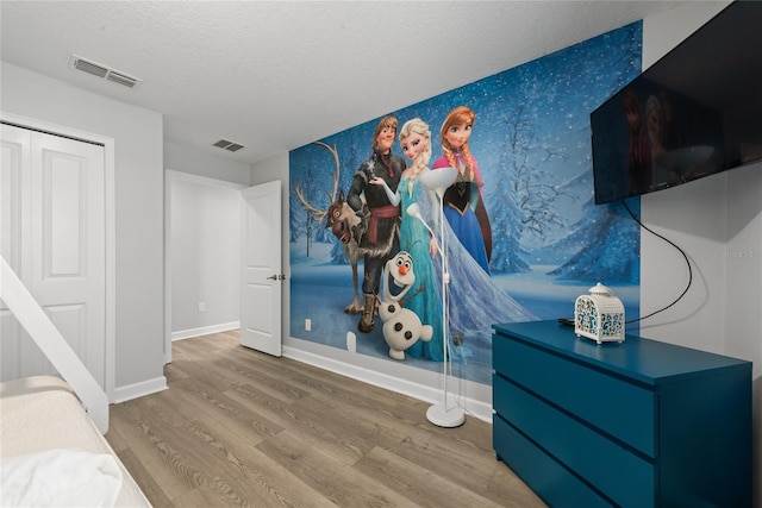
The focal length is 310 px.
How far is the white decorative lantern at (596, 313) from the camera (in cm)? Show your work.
Opposite edges: (599, 282), (599, 344)
Physical span ~ 27.3 cm
Span in pixels = 344 - 282 = 62 px
Depth = focal length * physical span / span in pixels = 310 * 27.3 / 62 = 136.5 cm
